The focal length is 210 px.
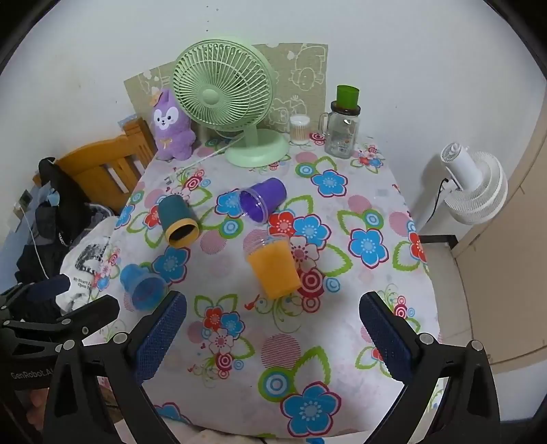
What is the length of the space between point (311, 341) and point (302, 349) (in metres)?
0.02

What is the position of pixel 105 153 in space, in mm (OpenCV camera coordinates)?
(-632, -305, 568)

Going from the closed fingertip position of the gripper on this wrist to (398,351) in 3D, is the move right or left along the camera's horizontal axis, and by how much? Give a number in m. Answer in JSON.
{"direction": "right", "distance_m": 0.050}

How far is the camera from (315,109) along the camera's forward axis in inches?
20.79

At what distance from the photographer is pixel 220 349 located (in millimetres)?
281

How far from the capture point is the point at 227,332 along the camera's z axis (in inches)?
11.71

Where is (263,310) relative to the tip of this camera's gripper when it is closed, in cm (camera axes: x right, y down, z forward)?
(-1.4, 8.3, 18.5)

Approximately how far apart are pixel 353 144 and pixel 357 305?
0.38 m

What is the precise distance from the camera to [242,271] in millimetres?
354

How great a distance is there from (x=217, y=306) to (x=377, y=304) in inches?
11.13

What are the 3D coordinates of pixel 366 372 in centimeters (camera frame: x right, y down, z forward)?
(14.2, 20.8, 24.1)

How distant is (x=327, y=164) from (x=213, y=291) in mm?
391

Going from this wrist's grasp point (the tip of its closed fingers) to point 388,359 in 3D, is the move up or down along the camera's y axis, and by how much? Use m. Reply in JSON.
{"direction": "down", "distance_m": 0.019}

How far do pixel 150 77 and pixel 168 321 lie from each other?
672 mm

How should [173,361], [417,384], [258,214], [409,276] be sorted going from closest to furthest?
[417,384] < [173,361] < [409,276] < [258,214]

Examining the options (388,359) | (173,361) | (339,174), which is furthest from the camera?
(339,174)

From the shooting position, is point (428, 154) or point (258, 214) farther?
point (428, 154)

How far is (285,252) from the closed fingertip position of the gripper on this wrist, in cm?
17.6

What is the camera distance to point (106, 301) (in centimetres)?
10.6

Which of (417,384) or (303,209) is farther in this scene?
(303,209)

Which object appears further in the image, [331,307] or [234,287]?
[234,287]

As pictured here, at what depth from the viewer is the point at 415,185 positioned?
733 millimetres

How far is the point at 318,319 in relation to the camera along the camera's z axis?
29.8 centimetres

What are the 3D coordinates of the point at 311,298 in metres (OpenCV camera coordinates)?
(0.064, 0.102, 0.318)

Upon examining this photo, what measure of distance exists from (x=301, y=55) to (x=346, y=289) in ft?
1.82

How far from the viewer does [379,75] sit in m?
0.41

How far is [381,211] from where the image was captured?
403 mm
